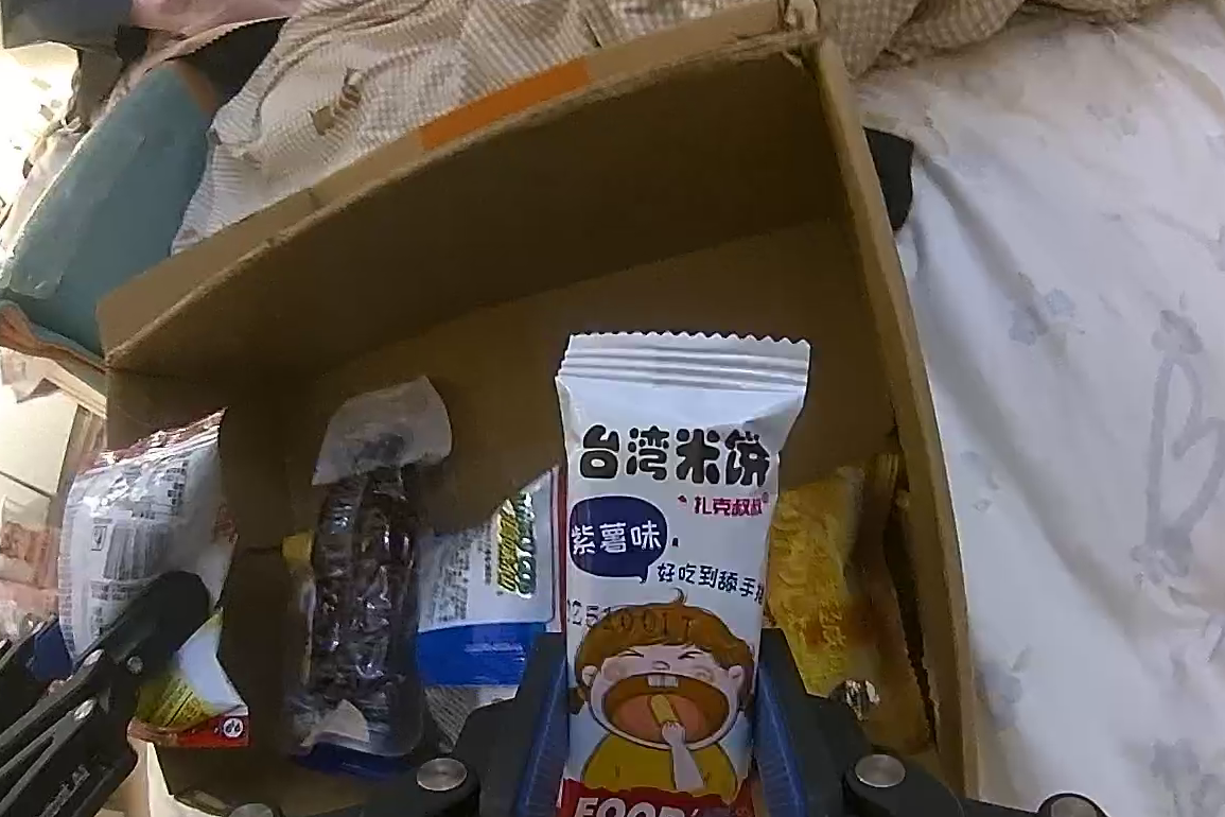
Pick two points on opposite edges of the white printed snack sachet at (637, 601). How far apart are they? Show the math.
True span ≈ 3.1 cm
Edge pixels: (565, 594), (762, 613)
Apparent span = √((762 − 565)² + (613 − 594)²) = 198 px
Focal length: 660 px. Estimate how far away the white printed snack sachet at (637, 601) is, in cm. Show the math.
Depth = focal length × true span ÷ apparent span = 660 × 3.1 ÷ 198 = 10.3 cm
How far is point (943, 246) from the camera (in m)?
0.24
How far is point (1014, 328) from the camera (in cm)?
21.7
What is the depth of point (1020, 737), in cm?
16.1
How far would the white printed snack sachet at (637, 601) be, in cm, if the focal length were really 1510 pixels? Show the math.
Depth = focal length × true span ÷ apparent span = 1510 × 3.1 ÷ 198 = 23.6 cm
